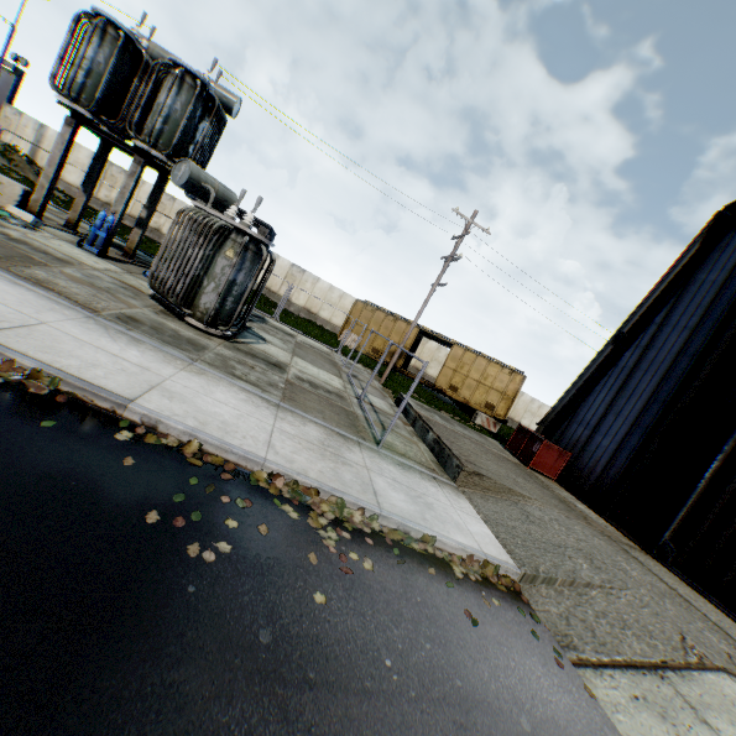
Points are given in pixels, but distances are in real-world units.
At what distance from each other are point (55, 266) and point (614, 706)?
41.7 feet

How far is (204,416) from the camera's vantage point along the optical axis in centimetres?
578

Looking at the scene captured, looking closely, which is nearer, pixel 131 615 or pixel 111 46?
pixel 131 615

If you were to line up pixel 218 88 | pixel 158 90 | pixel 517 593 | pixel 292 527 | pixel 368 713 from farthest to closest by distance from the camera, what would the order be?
pixel 218 88 → pixel 158 90 → pixel 517 593 → pixel 292 527 → pixel 368 713

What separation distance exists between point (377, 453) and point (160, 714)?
631 cm

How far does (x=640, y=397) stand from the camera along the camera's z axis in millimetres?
13293

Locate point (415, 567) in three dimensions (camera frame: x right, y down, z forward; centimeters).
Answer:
(63, 265, 523)

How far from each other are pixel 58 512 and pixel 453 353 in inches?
991

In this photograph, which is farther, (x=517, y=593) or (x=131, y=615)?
(x=517, y=593)

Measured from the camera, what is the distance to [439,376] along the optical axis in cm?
2692

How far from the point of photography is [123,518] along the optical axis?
3.47 m

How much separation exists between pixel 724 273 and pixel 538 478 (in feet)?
28.8

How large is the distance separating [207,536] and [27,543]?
4.50 feet

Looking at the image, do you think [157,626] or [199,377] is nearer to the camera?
[157,626]

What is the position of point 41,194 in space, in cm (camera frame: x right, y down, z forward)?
(-1048, -554, 1279)

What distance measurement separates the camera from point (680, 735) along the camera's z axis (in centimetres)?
429

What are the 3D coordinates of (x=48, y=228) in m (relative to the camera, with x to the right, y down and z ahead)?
(-10.53, -4.60, 13.15)

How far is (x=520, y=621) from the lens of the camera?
5.29 m

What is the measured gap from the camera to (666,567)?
9.90 metres

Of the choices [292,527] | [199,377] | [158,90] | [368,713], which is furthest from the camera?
[158,90]

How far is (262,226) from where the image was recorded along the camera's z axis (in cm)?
1397

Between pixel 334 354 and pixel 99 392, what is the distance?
52.8ft

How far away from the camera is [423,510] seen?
6704 millimetres
